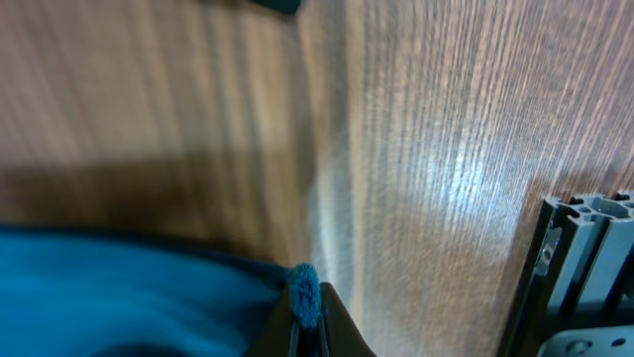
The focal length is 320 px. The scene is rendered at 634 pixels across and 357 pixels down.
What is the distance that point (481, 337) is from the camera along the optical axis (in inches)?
7.23

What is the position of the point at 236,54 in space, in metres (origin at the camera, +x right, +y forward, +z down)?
(-0.026, 0.107, -0.041)

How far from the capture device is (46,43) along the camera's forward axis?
0.336ft

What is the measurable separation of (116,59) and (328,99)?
72mm

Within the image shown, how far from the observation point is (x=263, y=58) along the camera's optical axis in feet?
0.353

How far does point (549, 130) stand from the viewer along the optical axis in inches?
4.94

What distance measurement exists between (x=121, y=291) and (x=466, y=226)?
0.159 metres

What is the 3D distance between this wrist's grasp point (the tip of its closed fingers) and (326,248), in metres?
0.053

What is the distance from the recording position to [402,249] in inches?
5.88

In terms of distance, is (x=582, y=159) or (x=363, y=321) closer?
(x=582, y=159)

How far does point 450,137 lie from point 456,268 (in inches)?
2.77

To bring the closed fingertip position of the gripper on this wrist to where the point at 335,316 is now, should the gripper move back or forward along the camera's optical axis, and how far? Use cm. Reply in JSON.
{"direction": "back", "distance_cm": 2.6}

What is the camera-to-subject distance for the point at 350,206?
0.450ft

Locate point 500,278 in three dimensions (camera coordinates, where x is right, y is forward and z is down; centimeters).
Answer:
(9.5, 16.2, 5.1)

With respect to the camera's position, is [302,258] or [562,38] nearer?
[562,38]

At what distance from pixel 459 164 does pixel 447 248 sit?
0.044 m

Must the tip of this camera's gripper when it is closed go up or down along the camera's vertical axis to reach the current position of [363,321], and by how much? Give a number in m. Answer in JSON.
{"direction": "down", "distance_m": 0.042}

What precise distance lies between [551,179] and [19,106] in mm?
208

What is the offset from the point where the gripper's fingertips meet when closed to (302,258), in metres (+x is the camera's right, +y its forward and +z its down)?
(-0.005, 0.054, 0.003)

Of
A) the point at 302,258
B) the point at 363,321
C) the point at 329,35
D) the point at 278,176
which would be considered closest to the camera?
the point at 329,35

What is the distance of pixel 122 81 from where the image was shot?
0.109 meters

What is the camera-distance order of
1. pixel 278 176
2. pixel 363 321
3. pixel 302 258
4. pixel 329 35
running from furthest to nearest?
pixel 363 321 → pixel 302 258 → pixel 278 176 → pixel 329 35

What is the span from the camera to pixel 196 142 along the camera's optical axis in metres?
0.120

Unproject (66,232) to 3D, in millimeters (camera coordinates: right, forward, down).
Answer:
(-104, 134, 23)

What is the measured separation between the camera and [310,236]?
0.143 meters

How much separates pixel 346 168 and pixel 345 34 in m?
0.049

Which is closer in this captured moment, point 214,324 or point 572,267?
point 572,267
